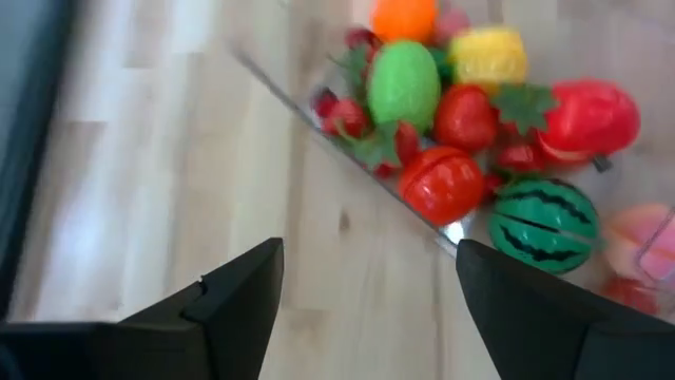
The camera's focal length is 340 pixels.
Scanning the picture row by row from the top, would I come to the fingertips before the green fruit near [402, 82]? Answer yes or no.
No.
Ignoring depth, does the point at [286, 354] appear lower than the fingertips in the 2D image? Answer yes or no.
Yes.
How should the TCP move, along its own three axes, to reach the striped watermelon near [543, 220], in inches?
Move the gripper 4.4 in to the right, 1.2 in down and 3.6 in forward.
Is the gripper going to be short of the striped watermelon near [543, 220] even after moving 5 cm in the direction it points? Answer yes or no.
yes
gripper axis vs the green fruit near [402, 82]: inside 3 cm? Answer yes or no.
no
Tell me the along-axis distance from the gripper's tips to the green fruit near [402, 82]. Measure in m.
About 0.148 m along the axis.
